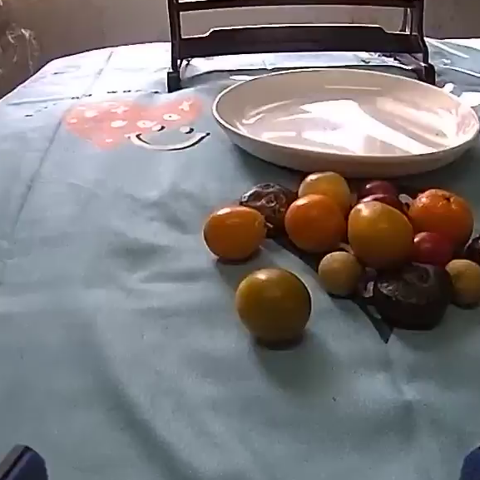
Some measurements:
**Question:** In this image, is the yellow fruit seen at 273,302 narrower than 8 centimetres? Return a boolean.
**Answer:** true

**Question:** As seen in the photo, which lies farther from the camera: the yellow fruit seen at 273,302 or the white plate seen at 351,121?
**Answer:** the white plate

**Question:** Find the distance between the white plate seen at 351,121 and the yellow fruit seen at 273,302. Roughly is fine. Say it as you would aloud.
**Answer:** thirty-one centimetres

